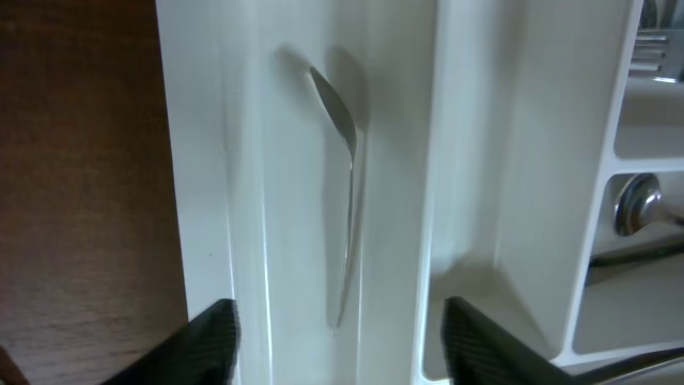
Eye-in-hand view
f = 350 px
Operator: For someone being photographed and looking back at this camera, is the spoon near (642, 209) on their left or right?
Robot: Left
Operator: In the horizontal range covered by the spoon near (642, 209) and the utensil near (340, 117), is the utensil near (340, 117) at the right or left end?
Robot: Left
